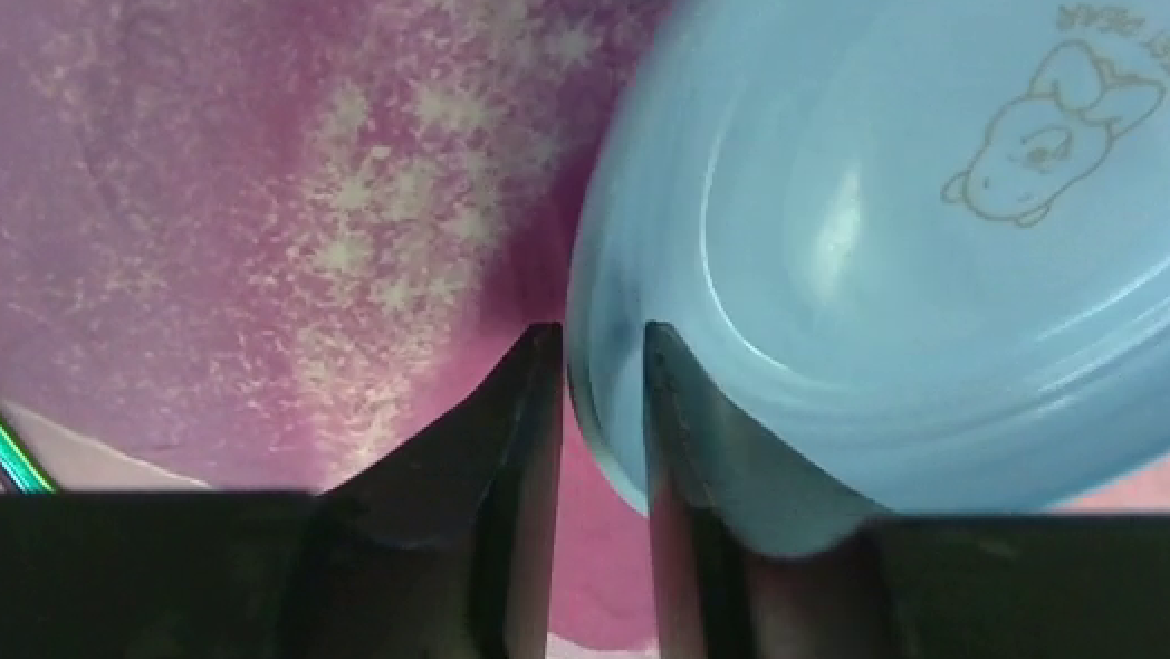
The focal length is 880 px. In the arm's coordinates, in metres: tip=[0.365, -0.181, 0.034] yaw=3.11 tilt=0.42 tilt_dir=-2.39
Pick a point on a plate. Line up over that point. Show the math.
Plate: pixel (985, 141)
Spot straight below the gripper: (599, 343)
Gap right in the picture ~ 0.072 m
Gap up in the picture ~ 0.026 m
Picture right, in the arm's axes = (cos(yaw), sin(yaw)) = (cos(3.11), sin(3.11)) = (-1.000, 0.032)
Picture up, in the arm's axes = (-sin(yaw), cos(yaw)) = (-0.032, -1.000)
Move = gap right * picture right + gap up * picture up = 0.072 * (-1.000, 0.032) + 0.026 * (-0.032, -1.000) = (-0.073, -0.024) m
Goal = tip + move = (0.365, -0.181) + (-0.073, -0.024) = (0.292, -0.205) m
Length of the move = sqrt((-0.073)**2 + (-0.024)**2) = 0.077 m
Lined up already (within 0.02 m)? 0.077 >= 0.02, so no
